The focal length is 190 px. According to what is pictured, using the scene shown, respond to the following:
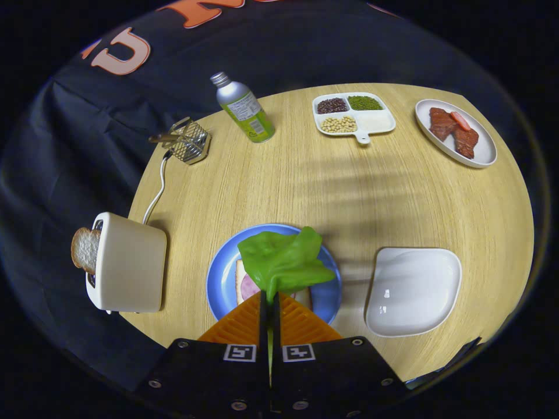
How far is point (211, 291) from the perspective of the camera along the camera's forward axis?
269 mm

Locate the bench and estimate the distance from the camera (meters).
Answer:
(335,186), 0.299 meters

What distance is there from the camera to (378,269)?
22.3cm

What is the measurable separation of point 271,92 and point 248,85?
8.0 cm

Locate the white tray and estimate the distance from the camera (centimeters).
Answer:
(413,291), 19.1 centimeters

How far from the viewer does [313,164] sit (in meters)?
0.331

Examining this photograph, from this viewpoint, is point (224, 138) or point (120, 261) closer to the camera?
point (120, 261)

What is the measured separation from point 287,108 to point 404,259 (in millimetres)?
457

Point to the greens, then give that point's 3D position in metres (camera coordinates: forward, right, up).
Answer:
(284, 262), at (0.148, 0.004, -0.049)

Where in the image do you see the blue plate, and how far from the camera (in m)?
(219, 279), 0.283 m

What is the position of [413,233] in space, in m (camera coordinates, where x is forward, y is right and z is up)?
(0.226, 0.194, -0.037)

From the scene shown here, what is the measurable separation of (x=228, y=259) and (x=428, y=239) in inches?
12.41

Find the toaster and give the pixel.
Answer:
(128, 270)

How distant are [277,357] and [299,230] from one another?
205mm

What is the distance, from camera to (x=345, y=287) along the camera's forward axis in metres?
0.234

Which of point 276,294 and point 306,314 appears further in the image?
point 276,294

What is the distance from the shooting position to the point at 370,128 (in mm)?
300

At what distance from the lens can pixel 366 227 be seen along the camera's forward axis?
257mm

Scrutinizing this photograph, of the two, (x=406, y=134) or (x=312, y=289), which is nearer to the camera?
(x=312, y=289)

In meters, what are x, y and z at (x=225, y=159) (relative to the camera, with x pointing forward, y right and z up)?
(0.425, -0.126, 0.138)

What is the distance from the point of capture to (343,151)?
1.041ft

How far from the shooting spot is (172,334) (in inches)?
11.32
